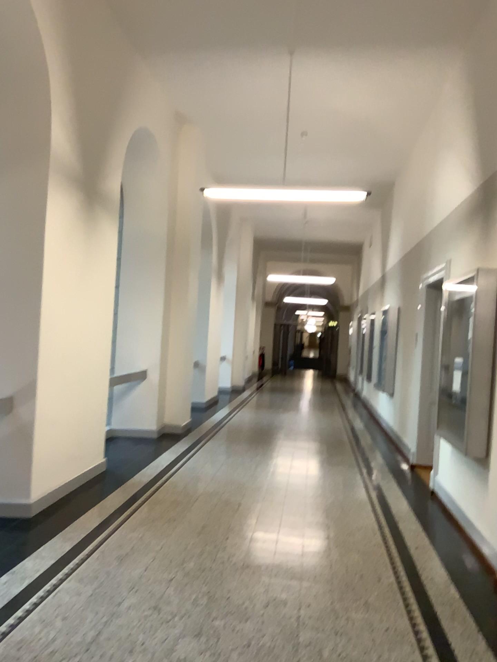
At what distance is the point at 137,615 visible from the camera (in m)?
2.98

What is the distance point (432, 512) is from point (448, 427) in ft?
2.55

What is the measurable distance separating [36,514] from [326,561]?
2.37 m

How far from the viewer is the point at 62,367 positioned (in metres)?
4.83

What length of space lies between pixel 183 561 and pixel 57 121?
352cm

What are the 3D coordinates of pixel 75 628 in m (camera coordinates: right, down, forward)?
(-0.89, 1.53, 2.82)

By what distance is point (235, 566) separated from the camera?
3666mm

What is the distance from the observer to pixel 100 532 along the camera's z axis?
4090 mm

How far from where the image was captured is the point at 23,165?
4379 millimetres

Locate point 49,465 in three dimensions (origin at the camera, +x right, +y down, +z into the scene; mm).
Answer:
(-1699, 1158, 4691)

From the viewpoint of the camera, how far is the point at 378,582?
3572mm

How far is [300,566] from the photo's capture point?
12.2 feet

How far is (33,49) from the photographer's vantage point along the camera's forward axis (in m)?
4.25

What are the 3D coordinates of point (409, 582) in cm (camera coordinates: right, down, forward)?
(104, 164, 360)

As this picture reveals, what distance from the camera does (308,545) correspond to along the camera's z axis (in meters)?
4.09

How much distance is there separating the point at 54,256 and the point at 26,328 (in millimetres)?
648
